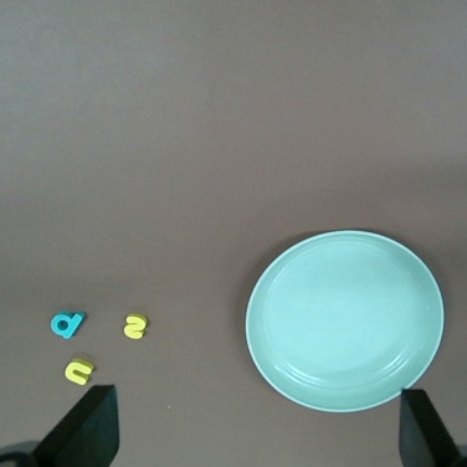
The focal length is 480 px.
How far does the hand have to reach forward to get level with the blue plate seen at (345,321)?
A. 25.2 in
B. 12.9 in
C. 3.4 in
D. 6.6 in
B
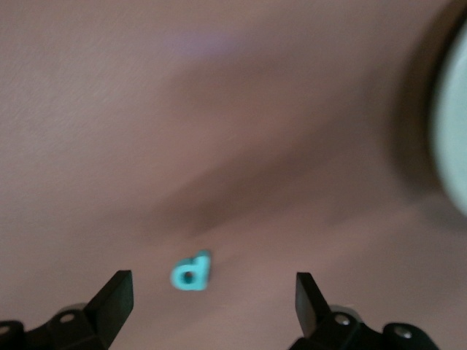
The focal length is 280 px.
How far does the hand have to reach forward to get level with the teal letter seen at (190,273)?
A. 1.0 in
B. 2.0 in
B
